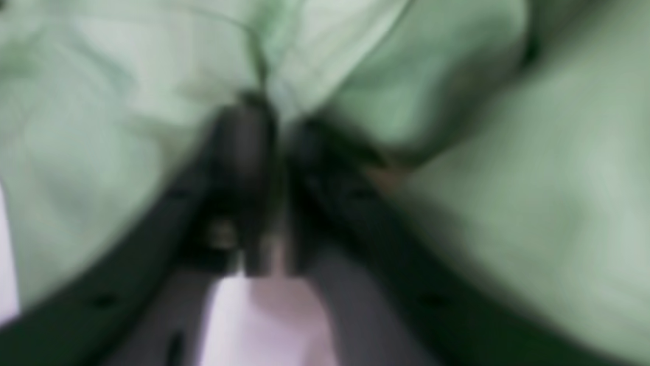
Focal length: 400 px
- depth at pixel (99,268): 62 millimetres.
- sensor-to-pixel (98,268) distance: 62 millimetres.
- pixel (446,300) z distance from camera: 62 millimetres.
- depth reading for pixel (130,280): 60 millimetres.
